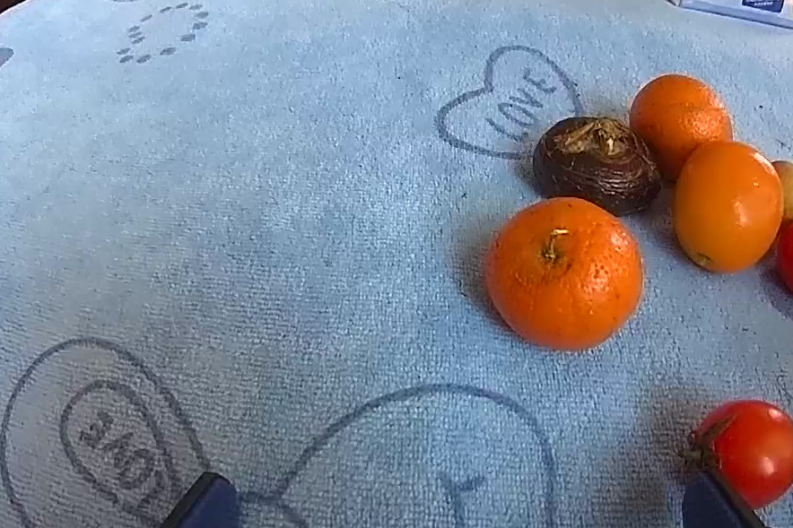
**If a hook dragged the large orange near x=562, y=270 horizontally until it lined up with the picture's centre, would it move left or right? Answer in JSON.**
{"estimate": "left"}

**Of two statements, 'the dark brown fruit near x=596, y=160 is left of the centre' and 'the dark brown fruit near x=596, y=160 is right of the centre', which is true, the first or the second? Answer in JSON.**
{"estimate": "the second"}

